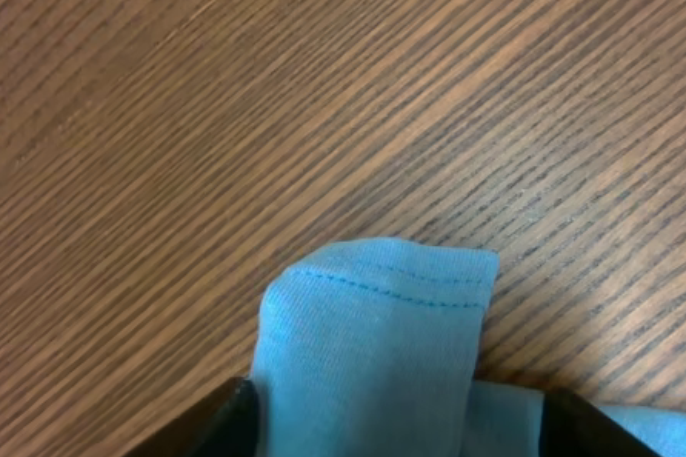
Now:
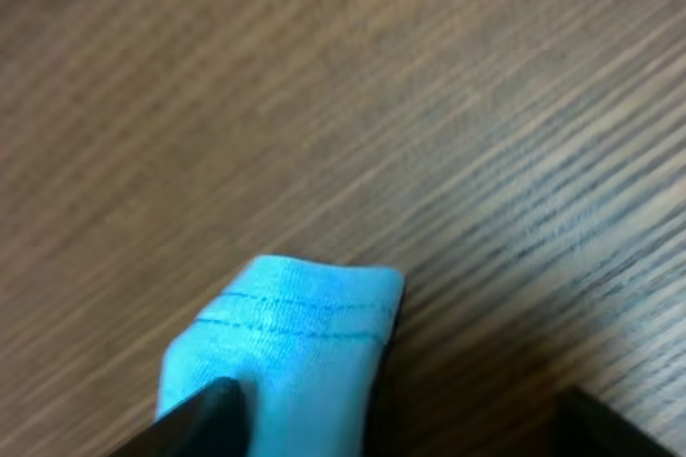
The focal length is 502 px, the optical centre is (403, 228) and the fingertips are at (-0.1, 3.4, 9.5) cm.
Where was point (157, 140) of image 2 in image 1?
[104, 50]
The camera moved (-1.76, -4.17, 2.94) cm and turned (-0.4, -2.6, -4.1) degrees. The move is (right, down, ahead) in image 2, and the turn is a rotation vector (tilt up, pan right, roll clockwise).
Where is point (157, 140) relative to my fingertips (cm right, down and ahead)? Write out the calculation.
Same point in image 1: (104, 50)
Lens distortion: small
Without the rotation = (104, 50) rotated by (0.4, 2.6, 4.1) degrees = (146, 31)
Parallax in y = 31 − 140 = -109 px
Pixels from centre = 31 − 228 = -197 px
Depth = (focal length × move down − pixels from centre × move ahead) ÷ parallax = (502 × (-4.17) − (-197) × 2.94) ÷ (-109) = (-2093.34 − (-579.18)) ÷ (-109) = -1514.16 ÷ (-109) = 13.9 cm
Right of the camera = (x − centre x) × depth ÷ focal length = (157 − 403) × 13.9 ÷ 502 = -6.8 cm
Down from the camera = (y − centre y) × depth ÷ focal length = (140 − 228) × 13.9 ÷ 502 = -2.4 cm
From the fingertips = (right, down, depth) − fingertips = (-6.8, -2.4, 13.9) − (-0.1, 3.4, 9.5) = (-6.7, -5.8, 4.4) cm
If I closed now, would that point be between the fingertips? no
